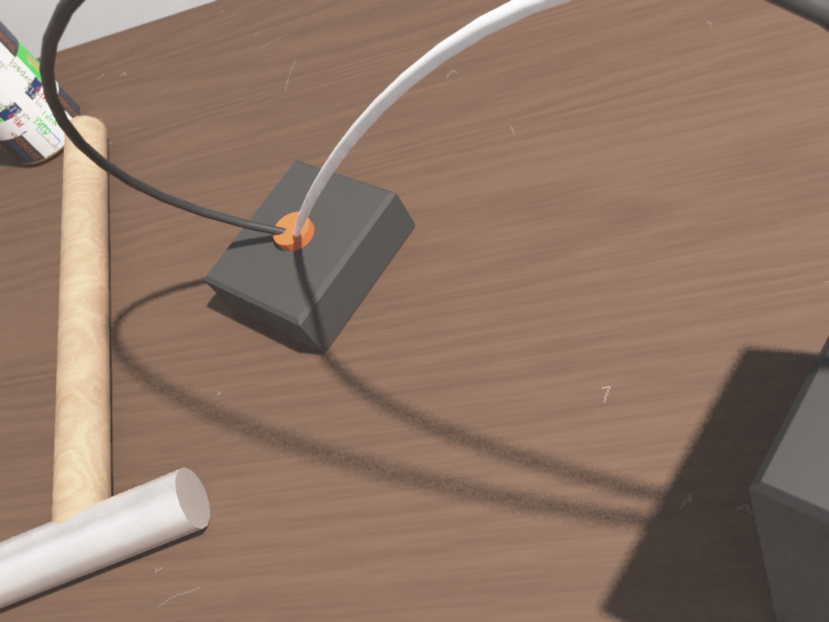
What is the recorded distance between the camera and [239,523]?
0.390 m

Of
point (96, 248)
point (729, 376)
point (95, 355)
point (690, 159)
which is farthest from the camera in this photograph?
point (96, 248)

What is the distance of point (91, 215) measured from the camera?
0.506 meters

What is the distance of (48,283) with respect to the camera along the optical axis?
1.711 feet

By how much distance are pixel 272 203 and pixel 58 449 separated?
0.149 m

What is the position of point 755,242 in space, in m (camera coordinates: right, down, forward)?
(0.137, -0.028, 0.371)

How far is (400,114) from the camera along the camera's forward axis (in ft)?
1.606

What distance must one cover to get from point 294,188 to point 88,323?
4.85 inches

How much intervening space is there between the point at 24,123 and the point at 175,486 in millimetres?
293

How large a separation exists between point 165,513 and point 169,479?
1.4 centimetres

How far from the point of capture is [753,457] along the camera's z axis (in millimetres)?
326

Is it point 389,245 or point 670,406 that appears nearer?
point 670,406

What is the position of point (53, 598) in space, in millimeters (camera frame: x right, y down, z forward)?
(-158, 125, 405)

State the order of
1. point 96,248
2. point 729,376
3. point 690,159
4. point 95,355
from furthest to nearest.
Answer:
point 96,248
point 95,355
point 690,159
point 729,376

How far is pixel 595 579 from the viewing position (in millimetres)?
324

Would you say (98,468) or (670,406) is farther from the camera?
(98,468)

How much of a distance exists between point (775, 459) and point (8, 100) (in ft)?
1.620

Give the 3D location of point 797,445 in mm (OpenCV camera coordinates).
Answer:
(84, 29, 203)

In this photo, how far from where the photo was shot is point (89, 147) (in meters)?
0.343

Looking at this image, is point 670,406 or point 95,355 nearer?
point 670,406

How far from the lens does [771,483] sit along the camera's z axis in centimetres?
20.0

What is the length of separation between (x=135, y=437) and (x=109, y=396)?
0.081ft

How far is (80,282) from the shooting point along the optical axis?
1.556ft
